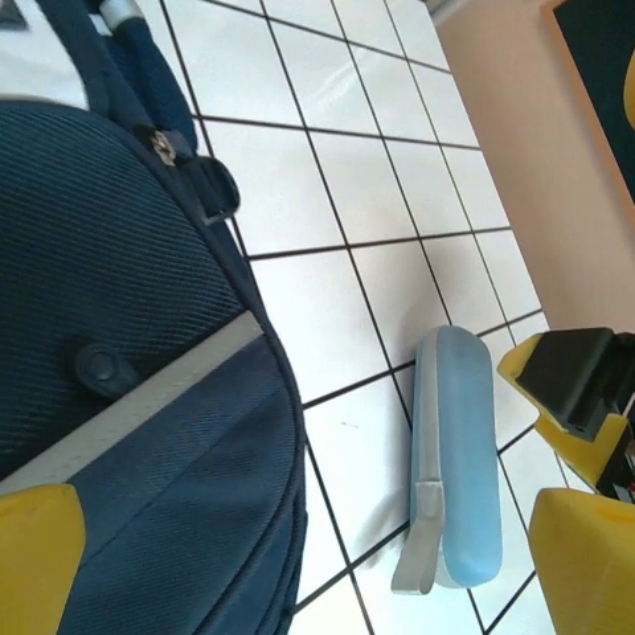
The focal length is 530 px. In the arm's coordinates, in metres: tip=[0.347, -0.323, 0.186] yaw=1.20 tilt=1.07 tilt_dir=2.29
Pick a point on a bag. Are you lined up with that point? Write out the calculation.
Bag: pixel (66, 283)
Going straight down, the gripper lands at: (141, 526)
Gap right in the picture ~ -0.031 m
Gap up in the picture ~ 0.065 m
Picture right, in the arm's axes = (cos(yaw), sin(yaw)) = (cos(1.20), sin(1.20)) = (0.362, 0.932)
Picture up, in the arm's axes = (-sin(yaw), cos(yaw)) = (-0.932, 0.362)
Move = gap right * picture right + gap up * picture up = -0.031 * (0.362, 0.932) + 0.065 * (-0.932, 0.362) = (-0.072, -0.005) m
New position = tip + move = (0.347, -0.323) + (-0.072, -0.005) = (0.275, -0.328) m
Distance to move = sqrt((-0.072)**2 + (-0.005)**2) = 0.072 m
Lined up (within 0.02 m)? 0.072 >= 0.02, so no
